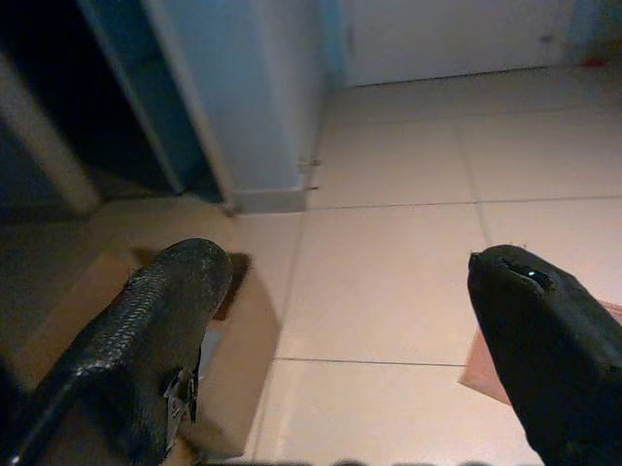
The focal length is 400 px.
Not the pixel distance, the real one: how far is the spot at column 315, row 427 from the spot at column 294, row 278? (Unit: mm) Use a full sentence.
The 3D distance between the spot at column 315, row 427 and the spot at column 294, row 278 comes to 382 mm.

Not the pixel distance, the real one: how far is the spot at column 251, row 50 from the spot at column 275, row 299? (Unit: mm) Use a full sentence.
The 3D distance between the spot at column 251, row 50 and the spot at column 275, row 299 comes to 618 mm.

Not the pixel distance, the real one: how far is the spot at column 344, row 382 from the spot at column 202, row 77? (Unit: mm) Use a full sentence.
The 3D distance between the spot at column 344, row 382 and the spot at column 202, row 77 comes to 809 mm.

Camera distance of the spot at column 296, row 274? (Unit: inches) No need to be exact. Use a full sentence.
From where the picture was taken, the spot at column 296, row 274 is about 42 in away.

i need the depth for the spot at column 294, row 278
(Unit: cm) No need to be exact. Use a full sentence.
Looking through the camera, the spot at column 294, row 278 is about 107 cm away.

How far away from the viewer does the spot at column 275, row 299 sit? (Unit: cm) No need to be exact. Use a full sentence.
Relative to the camera, the spot at column 275, row 299 sits at a depth of 104 cm.

